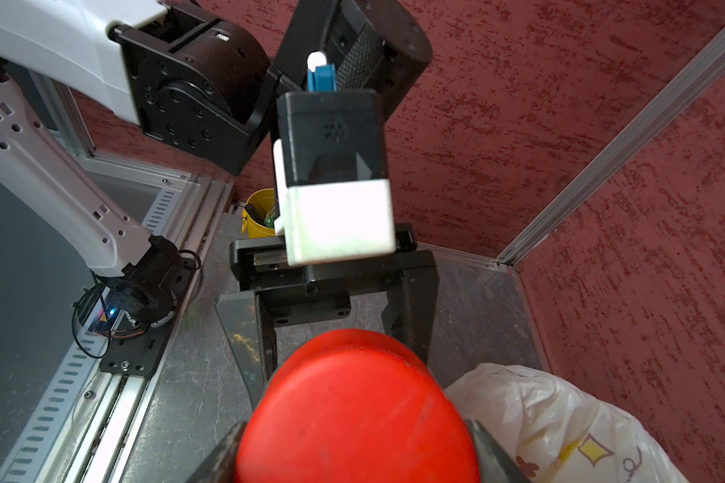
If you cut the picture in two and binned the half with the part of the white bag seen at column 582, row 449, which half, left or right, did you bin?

right

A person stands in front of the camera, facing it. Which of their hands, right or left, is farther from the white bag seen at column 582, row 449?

right

